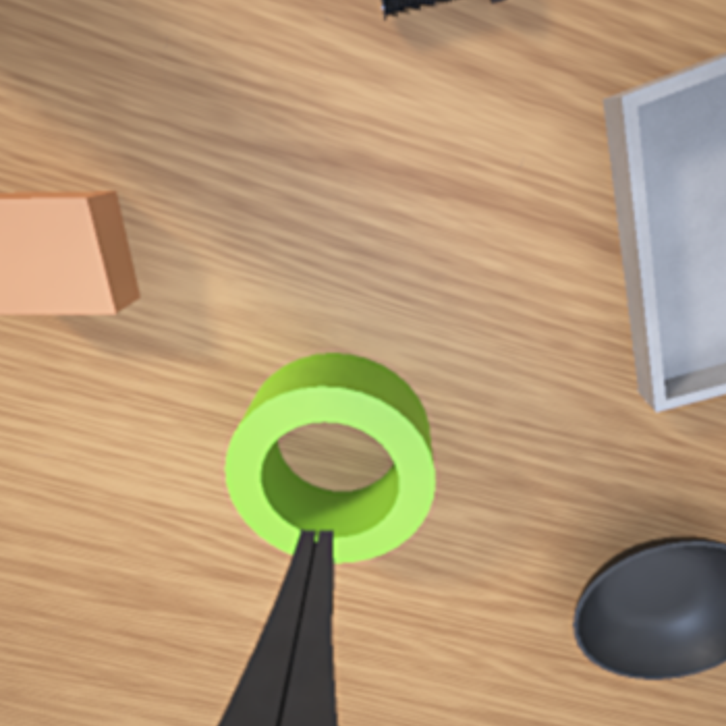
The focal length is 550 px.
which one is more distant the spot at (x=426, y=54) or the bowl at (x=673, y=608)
the bowl at (x=673, y=608)

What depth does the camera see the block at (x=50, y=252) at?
27.5 cm

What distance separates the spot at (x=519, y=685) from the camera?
41.1 cm

